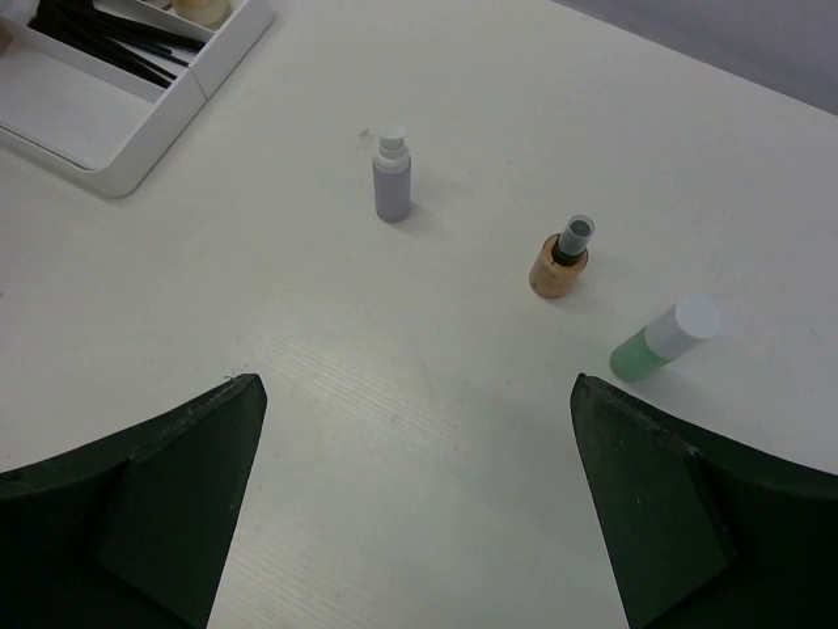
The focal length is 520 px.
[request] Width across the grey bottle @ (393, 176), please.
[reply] 2.9 cm.
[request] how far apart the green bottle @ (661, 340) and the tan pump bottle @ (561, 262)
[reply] 9.3 cm.
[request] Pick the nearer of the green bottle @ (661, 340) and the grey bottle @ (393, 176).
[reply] The green bottle.
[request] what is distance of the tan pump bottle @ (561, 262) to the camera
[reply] 39.3 cm.
